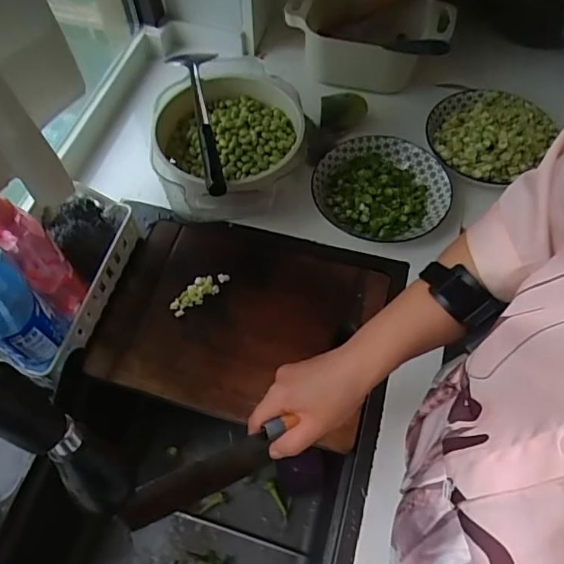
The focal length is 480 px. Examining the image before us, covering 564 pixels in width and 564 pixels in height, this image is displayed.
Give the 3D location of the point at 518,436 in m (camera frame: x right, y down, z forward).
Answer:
(0.133, 0.087, 0.274)

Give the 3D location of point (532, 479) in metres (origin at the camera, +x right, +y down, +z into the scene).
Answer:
(0.132, 0.104, 0.256)

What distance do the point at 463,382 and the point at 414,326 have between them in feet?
0.34

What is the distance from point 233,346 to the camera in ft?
2.11

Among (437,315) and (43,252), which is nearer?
(437,315)

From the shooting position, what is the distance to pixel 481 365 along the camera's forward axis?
0.31 metres

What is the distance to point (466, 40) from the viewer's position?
85.0 centimetres

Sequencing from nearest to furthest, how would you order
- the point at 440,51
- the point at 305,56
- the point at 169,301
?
the point at 169,301
the point at 440,51
the point at 305,56

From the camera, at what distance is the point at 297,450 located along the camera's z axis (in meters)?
0.45

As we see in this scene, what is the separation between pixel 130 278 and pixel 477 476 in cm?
54.7

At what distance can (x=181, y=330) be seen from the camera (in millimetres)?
657

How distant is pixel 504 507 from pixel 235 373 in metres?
0.40

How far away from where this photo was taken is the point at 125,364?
622 mm

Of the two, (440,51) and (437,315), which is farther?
(440,51)

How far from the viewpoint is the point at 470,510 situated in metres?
0.29

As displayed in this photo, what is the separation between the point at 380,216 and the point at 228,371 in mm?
314

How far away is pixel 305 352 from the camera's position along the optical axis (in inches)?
25.61

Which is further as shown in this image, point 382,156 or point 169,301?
point 382,156

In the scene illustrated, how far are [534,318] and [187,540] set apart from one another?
62.3 cm

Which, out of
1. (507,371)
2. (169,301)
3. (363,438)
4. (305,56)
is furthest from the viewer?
(305,56)

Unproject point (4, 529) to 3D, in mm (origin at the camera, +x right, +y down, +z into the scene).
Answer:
(-345, 308, 590)

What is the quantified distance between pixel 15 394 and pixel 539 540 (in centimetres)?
28.5

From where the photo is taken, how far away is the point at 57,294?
62.4 centimetres
